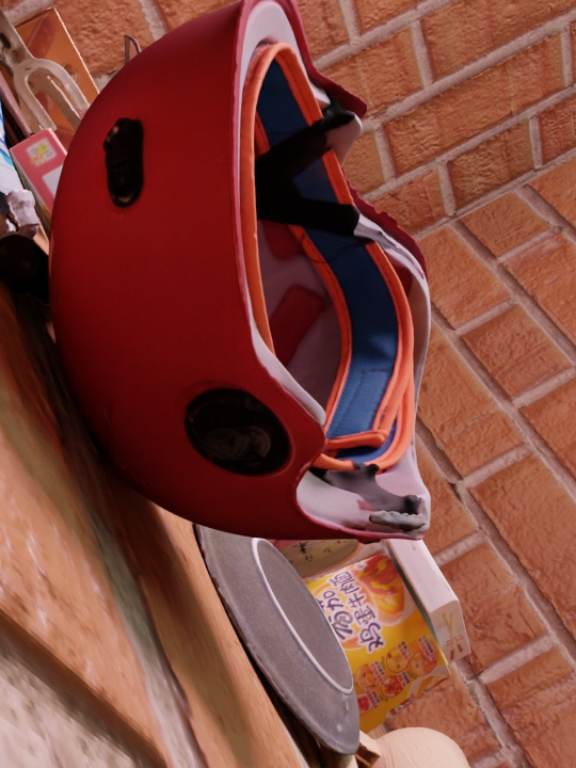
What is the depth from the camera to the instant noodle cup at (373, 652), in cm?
77.4
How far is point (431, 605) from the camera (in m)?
0.78
